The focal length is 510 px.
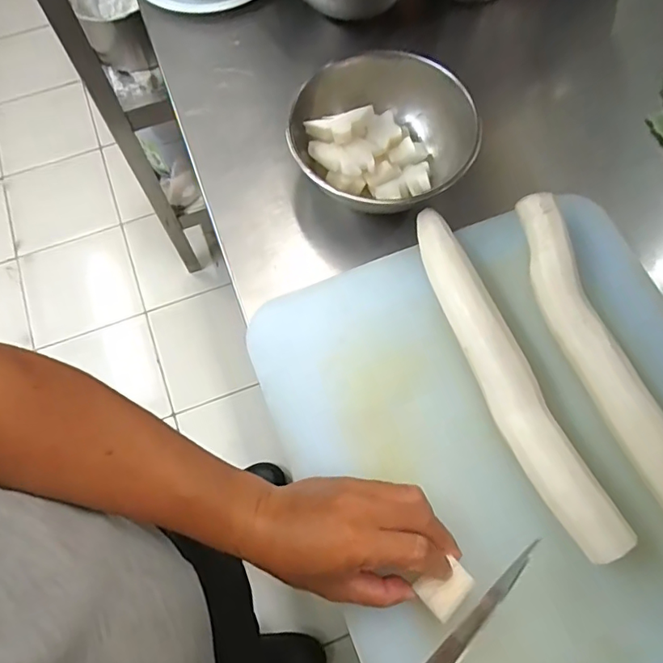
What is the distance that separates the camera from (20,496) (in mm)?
304

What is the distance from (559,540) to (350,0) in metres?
0.547

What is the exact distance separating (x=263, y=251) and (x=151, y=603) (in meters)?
0.320

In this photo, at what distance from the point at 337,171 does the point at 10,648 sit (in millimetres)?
416

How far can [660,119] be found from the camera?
0.549m

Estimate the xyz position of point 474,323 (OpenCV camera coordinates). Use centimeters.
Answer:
(11.1, -0.6, 39.8)

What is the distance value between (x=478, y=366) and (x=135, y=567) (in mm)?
269

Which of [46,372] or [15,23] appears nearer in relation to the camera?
[46,372]

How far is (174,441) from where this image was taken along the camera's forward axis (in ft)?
1.145

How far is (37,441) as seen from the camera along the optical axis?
0.287 m

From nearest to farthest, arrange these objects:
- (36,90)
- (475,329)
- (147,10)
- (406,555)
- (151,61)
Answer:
(406,555), (475,329), (147,10), (151,61), (36,90)

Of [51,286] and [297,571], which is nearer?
[297,571]

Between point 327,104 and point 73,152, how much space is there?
4.854 ft

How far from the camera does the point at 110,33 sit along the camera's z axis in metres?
0.947

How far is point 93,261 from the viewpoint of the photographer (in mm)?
1530

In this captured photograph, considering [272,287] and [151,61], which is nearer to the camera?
[272,287]

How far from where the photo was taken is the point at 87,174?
1.698 metres

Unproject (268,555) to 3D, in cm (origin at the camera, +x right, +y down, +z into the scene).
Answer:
(-4.1, 14.3, 32.7)

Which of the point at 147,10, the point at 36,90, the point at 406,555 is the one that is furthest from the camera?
the point at 36,90

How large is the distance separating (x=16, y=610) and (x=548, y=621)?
327 mm

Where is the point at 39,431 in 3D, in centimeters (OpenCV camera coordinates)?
(-16.4, 5.6, 28.7)

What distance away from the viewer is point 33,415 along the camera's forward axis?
0.288 meters

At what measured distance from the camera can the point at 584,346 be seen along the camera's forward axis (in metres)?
0.398
